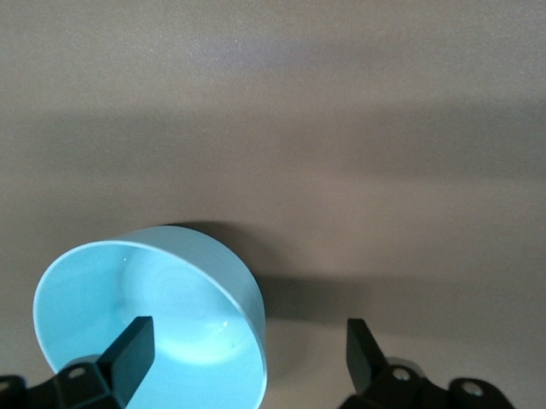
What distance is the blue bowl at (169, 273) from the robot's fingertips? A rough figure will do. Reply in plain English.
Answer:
The gap between the jaw tips and the blue bowl at (169, 273) is about 6 centimeters.
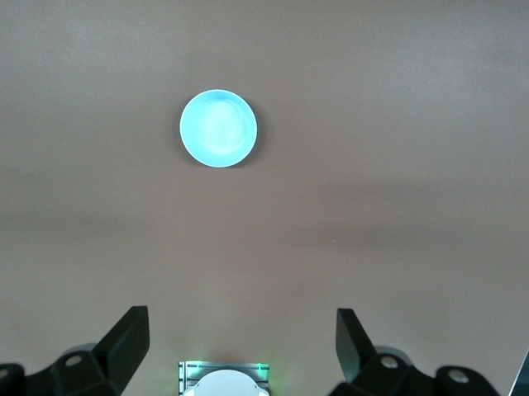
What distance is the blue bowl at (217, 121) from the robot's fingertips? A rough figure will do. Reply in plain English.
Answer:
The gap between the jaw tips and the blue bowl at (217, 121) is about 42 centimeters.
